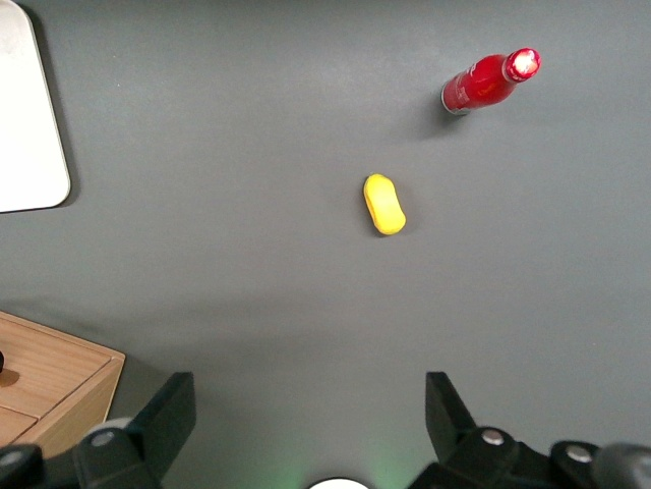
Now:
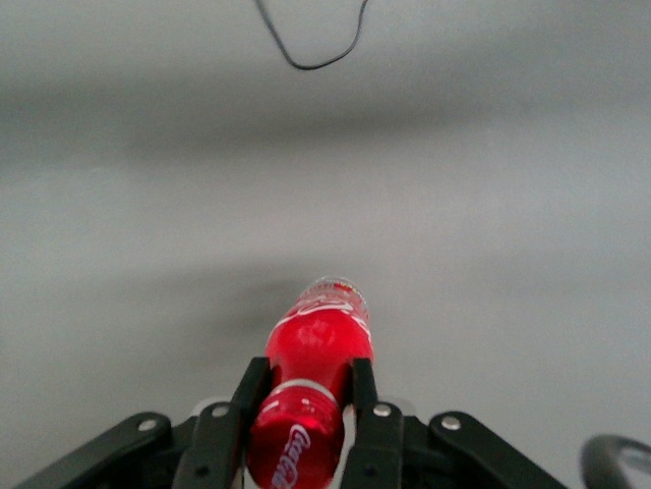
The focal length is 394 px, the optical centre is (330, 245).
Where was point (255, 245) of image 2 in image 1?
[317, 84]
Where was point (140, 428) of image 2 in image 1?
on the gripper
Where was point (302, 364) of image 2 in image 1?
moved
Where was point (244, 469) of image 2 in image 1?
on the gripper
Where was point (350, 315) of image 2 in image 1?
moved
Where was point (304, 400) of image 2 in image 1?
moved
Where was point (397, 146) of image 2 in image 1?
out of view
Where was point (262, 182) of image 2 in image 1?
[325, 25]
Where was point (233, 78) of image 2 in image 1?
out of view
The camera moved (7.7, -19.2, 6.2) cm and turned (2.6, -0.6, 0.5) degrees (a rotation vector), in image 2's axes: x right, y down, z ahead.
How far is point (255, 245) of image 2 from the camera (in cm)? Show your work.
Match in image 1: (317, 84)
Lens distortion: small
With the camera's turn undone = (317, 84) rotated by (-2.6, 0.6, -0.5) degrees = (320, 105)
Parallax in y = 105 - 245 = -140 px
Pixels from centre = 105 - 245 = -140 px
Depth = (focal length · move down - pixels from centre · move ahead) / parallax = (394 · (-19.2) - (-140) · 6.2) / (-140) = (-7564.8 - (-868)) / (-140) = -6696.8 / (-140) = 47.8 cm
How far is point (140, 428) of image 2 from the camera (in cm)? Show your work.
Match in image 1: it moves with the camera, so can't triangulate
Depth by eye ≈ 10.0 cm
